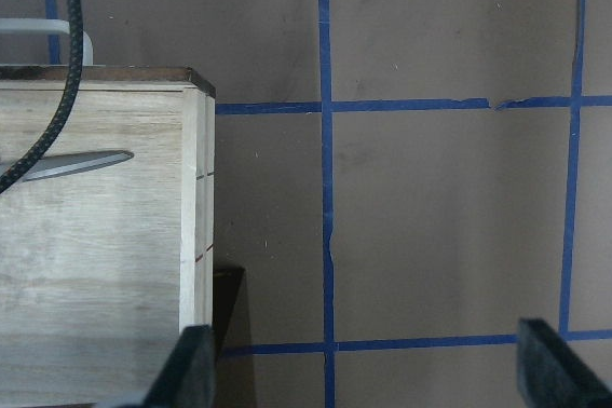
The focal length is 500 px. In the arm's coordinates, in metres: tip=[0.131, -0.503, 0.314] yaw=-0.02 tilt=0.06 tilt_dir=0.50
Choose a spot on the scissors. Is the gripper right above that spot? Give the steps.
Scissors: pixel (66, 164)
Where the gripper would land: (323, 186)
Error right in the picture ≈ -0.185 m
Error up in the picture ≈ 0.037 m
Picture right, in the arm's axes = (cos(yaw), sin(yaw)) = (cos(-0.02), sin(-0.02)) = (1.000, -0.020)
Picture up, in the arm's axes = (-sin(yaw), cos(yaw)) = (0.020, 1.000)
Move = error right × picture right + error up × picture up = -0.185 × (1.000, -0.020) + 0.037 × (0.020, 1.000) = (-0.184, 0.041) m
Target = tip + move = (0.131, -0.503) + (-0.184, 0.041) = (-0.053, -0.462) m
Distance to move = √((-0.184)² + 0.041²) = 0.189 m
Lined up (within 0.02 m)? 0.189 ≥ 0.02, so no
